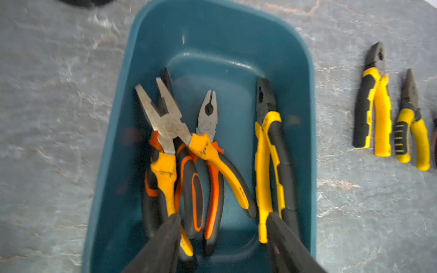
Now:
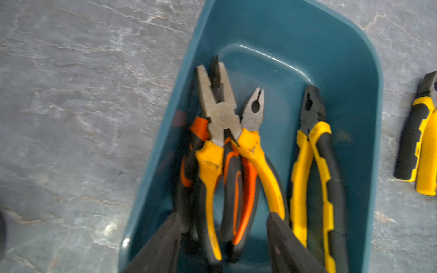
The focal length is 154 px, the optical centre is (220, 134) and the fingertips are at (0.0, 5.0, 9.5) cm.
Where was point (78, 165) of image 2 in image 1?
[47, 197]
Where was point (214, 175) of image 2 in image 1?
[169, 182]
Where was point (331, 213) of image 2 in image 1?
[282, 193]
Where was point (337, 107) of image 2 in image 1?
[285, 95]
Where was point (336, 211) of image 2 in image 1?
[286, 190]
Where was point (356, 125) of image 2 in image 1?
[298, 109]
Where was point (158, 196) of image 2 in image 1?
[126, 211]
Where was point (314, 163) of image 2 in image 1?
[269, 150]
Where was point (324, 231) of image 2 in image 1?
[279, 210]
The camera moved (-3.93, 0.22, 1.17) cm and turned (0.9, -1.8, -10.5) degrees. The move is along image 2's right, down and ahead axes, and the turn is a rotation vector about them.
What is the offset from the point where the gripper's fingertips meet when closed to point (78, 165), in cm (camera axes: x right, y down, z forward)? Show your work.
In image 1: (47, 197)
Lens distortion: small
With the camera's turn undone = (47, 197) rotated by (-0.9, 1.8, 10.5) degrees = (48, 166)
Parallax in x = 48 - 78 = -30 px
Pixels from centre = 48 - 220 = -172 px
Depth = (focal length · move right - pixels from centre · move ahead) / parallax = (154 · (-3.93) - (-172) · 1.17) / (-30) = (-605.22 - (-201.24)) / (-30) = -403.98 / (-30) = 13.5 cm
Right of the camera ≈ -12.5 cm
Down from the camera ≈ 2.5 cm
Offset = (right, down, depth) - fingertips = (-12.5, 2.5, 13.5) - (0.0, 5.0, 9.5) = (-12.5, -2.5, 4.0) cm
Is that point where the fingertips would close? no
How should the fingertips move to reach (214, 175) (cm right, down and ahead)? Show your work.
In image 1: (169, 182)
Lens distortion: small
With the camera's turn undone = (169, 182) rotated by (-0.9, 1.8, 10.5) degrees = (166, 175)
Parallax in x = 166 - 214 = -48 px
Pixels from centre = 166 - 220 = -54 px
Depth = (focal length · move right - pixels from centre · move ahead) / parallax = (154 · (-3.93) - (-54) · 1.17) / (-48) = (-605.22 - (-63.18)) / (-48) = -542.04 / (-48) = 11.3 cm
Right of the camera ≈ -0.4 cm
Down from the camera ≈ 2.8 cm
Offset = (right, down, depth) - fingertips = (-0.4, 2.8, 11.3) - (0.0, 5.0, 9.5) = (-0.4, -2.2, 1.8) cm
Is that point where the fingertips would close? no
